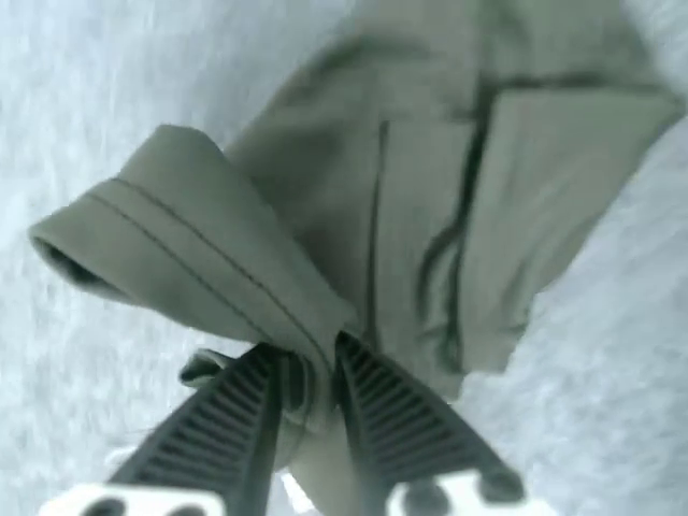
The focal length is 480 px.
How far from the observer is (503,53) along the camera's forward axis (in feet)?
0.688

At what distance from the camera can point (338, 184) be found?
213 millimetres

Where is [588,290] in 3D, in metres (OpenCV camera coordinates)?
(0.110, 0.014, 0.219)

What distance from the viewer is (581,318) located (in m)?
0.220

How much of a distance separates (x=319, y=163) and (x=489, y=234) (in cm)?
8.2

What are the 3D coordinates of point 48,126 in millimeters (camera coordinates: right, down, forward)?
(-139, -63, 230)

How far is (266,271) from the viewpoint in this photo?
4.73 inches

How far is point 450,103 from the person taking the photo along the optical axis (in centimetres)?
21.4

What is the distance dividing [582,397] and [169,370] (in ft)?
0.641

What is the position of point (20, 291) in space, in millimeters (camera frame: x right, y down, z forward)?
(-159, 16, 241)

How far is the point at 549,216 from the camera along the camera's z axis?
0.703 ft

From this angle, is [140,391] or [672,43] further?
[140,391]

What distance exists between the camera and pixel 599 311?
219mm

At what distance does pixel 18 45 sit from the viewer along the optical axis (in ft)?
0.746

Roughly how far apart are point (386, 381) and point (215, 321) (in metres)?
0.043

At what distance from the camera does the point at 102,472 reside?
246mm

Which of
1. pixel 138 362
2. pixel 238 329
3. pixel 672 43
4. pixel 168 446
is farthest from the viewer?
pixel 138 362

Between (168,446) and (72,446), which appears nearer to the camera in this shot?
(168,446)

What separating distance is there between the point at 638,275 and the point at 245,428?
7.66 inches

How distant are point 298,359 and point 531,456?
16.0 centimetres

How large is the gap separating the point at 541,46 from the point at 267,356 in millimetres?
179

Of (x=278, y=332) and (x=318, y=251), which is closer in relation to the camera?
(x=278, y=332)

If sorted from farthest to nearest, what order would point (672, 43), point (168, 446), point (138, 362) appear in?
point (138, 362) > point (672, 43) > point (168, 446)
